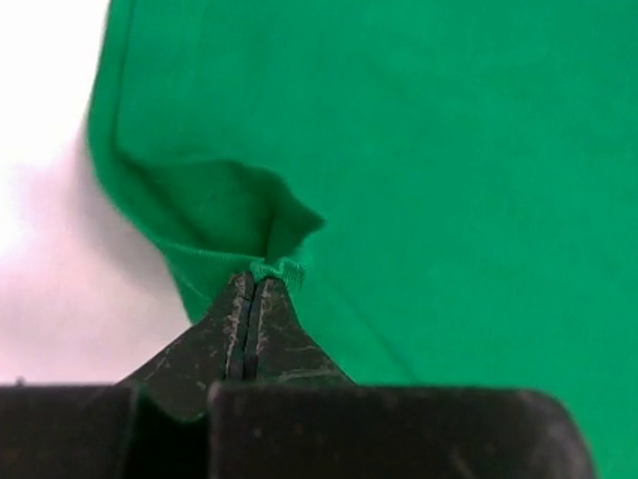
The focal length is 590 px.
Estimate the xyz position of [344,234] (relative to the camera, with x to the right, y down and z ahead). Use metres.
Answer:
(0.008, -0.002, 0.198)

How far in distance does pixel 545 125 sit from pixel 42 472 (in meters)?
0.20

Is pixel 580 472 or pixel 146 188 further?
pixel 146 188

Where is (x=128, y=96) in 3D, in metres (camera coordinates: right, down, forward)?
(-0.058, -0.044, 0.176)

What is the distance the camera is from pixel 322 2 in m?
0.18

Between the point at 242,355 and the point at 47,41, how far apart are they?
0.425ft

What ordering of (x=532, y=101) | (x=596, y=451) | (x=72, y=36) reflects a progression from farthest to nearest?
(x=596, y=451), (x=532, y=101), (x=72, y=36)

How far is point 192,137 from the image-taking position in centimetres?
18.2

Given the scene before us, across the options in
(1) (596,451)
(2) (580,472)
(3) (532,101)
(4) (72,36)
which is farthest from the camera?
(1) (596,451)

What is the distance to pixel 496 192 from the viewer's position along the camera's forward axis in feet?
0.67

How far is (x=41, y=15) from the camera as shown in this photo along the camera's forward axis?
0.17 meters

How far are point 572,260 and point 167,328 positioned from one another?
144 mm

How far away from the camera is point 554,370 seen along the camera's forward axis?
0.732 feet

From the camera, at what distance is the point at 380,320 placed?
207 mm

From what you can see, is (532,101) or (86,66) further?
(532,101)

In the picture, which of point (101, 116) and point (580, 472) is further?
point (101, 116)

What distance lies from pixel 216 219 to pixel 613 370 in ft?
0.52

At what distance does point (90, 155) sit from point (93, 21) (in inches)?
1.59

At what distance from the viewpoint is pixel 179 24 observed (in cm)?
17.5

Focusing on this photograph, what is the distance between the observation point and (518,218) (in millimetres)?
208

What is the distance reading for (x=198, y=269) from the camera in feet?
0.59

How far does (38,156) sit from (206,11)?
6.9cm

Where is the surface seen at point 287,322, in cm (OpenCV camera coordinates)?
(-0.6, 1.5, 11.0)
